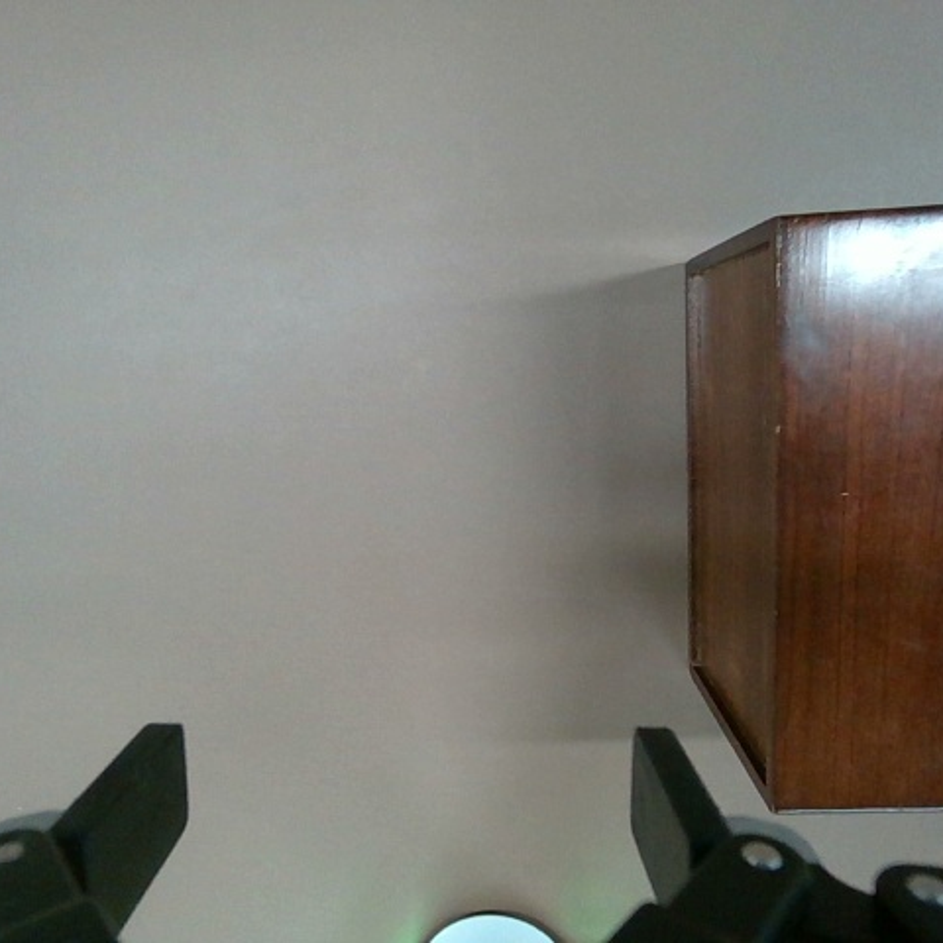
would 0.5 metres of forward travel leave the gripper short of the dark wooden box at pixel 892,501 no
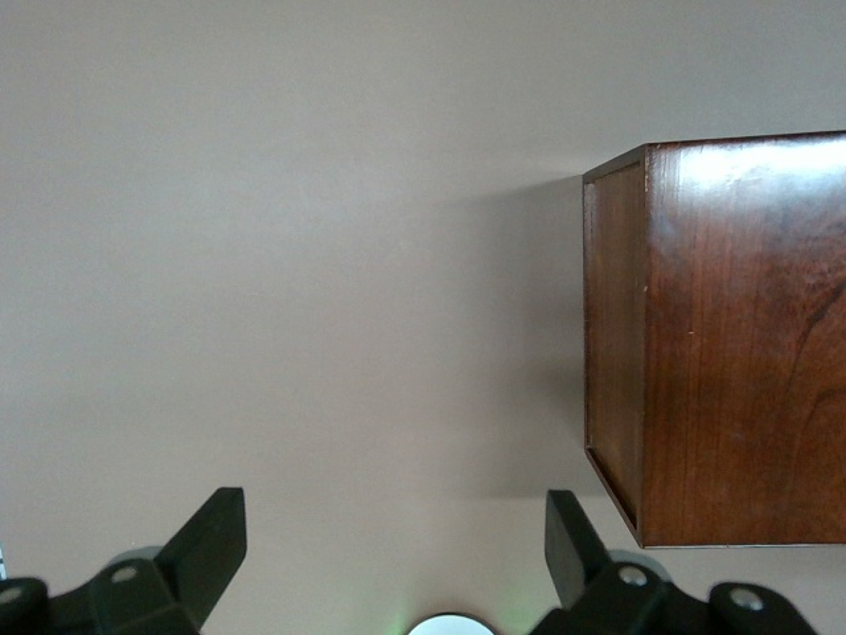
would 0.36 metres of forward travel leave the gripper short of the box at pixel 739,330 no
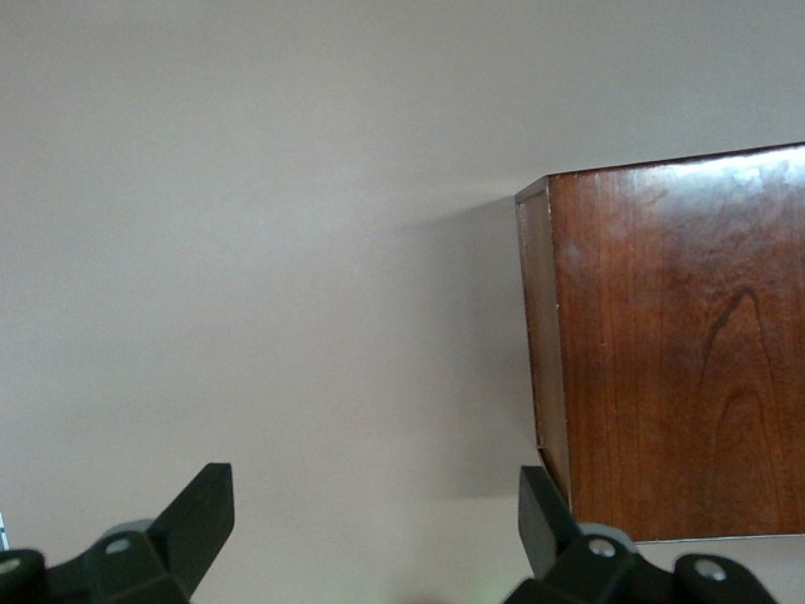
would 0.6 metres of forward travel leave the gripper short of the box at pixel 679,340 no
